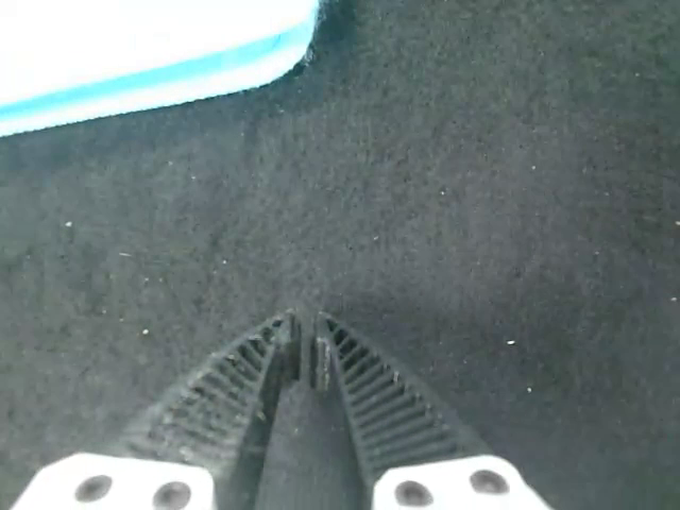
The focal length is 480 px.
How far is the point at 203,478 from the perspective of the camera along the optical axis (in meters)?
0.08

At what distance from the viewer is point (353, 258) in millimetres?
149

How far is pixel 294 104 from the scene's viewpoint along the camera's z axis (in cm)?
16.7

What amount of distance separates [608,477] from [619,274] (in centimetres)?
5.7

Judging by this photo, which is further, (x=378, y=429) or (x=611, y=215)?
(x=611, y=215)

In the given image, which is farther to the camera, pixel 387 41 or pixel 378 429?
pixel 387 41

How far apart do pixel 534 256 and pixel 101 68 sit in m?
0.14

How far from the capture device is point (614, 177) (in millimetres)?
146

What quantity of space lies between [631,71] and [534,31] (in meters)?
0.03

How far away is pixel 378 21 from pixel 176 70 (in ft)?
0.23

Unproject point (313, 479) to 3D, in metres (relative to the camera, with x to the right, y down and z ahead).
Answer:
(-0.006, 0.068, 0.144)

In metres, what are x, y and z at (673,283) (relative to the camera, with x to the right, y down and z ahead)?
(0.098, 0.009, 0.139)

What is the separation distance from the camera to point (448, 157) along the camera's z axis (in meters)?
0.15

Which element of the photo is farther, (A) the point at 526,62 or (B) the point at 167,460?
(A) the point at 526,62

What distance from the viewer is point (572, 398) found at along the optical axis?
0.13m

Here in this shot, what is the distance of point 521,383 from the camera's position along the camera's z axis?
135 mm

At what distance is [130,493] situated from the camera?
0.07 meters

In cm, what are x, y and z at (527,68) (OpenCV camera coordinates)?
(6.2, -5.8, 15.4)

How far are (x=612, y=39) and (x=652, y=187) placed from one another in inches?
1.86

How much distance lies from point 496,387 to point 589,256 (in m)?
0.05

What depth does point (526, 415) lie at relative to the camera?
0.437 feet
